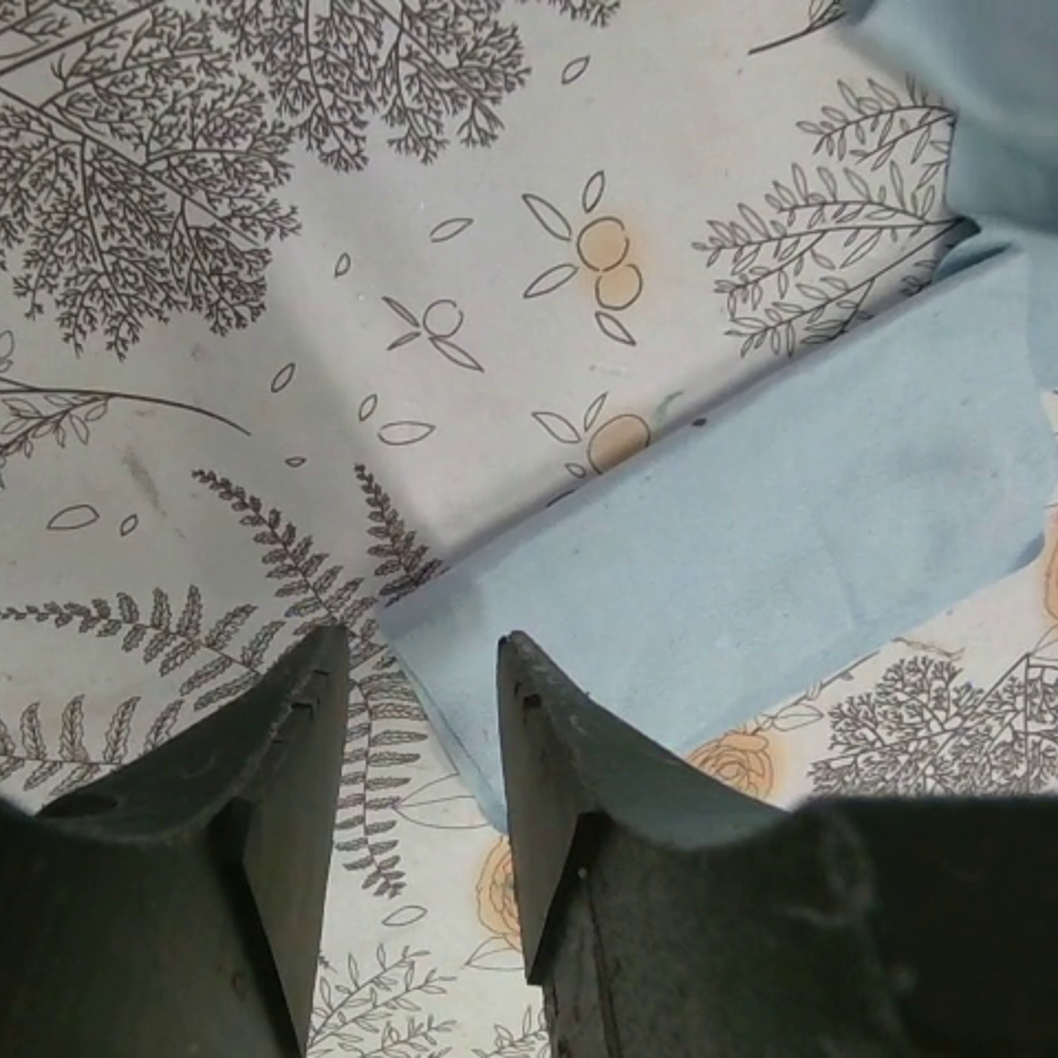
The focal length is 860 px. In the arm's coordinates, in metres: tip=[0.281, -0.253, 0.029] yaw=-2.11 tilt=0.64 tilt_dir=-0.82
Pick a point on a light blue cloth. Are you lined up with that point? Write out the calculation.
Light blue cloth: at (871, 486)
Spot straight below the gripper: (402, 615)
Offset right in the image ~ 0.098 m
Offset up in the image ~ 0.024 m
Image right, in the arm's axes = (cos(yaw), sin(yaw)) = (cos(-2.11), sin(-2.11)) = (-0.513, -0.858)
Image up, in the arm's axes = (-sin(yaw), cos(yaw)) = (0.858, -0.513)
Move = offset right * image right + offset up * image up = 0.098 * (-0.513, -0.858) + 0.024 * (0.858, -0.513) = (-0.030, -0.096) m
Goal = tip + move = (0.281, -0.253) + (-0.030, -0.096) = (0.251, -0.349) m
Distance to move = sqrt((-0.030)**2 + (-0.096)**2) = 0.101 m
Lined up (within 0.02 m)? 0.101 >= 0.02, so no
